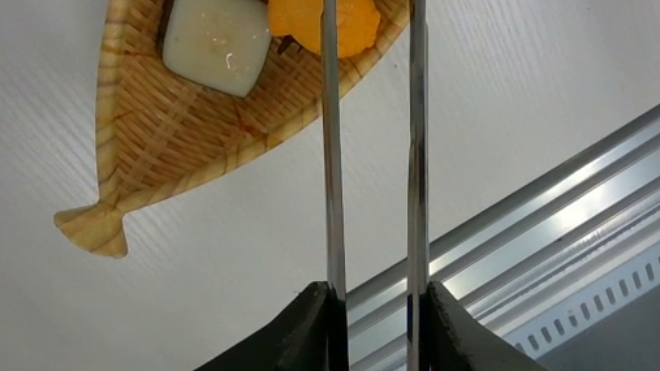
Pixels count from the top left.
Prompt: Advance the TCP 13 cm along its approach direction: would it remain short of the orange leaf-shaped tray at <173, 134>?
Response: nope

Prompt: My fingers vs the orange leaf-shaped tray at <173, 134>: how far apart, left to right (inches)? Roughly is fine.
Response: left: 4 in

